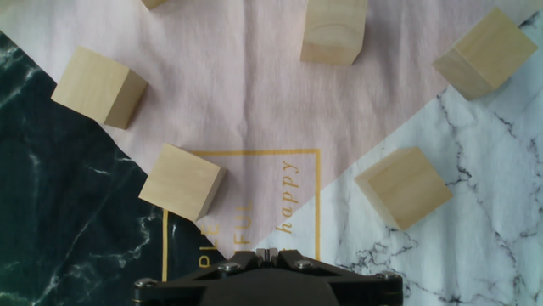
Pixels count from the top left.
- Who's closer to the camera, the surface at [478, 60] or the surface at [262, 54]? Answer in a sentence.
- When the surface at [478, 60] and the surface at [262, 54] are compared by distance to the camera, the closer is the surface at [478, 60].
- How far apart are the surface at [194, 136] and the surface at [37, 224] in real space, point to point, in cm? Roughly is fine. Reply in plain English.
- Straight-line distance, the surface at [194, 136] to the surface at [37, 224]: 20 cm.
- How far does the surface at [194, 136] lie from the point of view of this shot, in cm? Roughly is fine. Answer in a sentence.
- The surface at [194, 136] sits 43 cm from the camera.
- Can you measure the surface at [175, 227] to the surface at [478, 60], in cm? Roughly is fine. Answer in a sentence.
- Taking depth into account, the surface at [175, 227] and the surface at [478, 60] are 36 cm apart.
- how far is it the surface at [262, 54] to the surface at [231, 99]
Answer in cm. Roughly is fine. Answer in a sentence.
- The estimated distance from the surface at [231, 99] to the surface at [262, 54] is 6 cm.
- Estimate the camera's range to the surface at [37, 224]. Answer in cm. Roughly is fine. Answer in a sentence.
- The z-distance from the camera to the surface at [37, 224] is 42 cm.
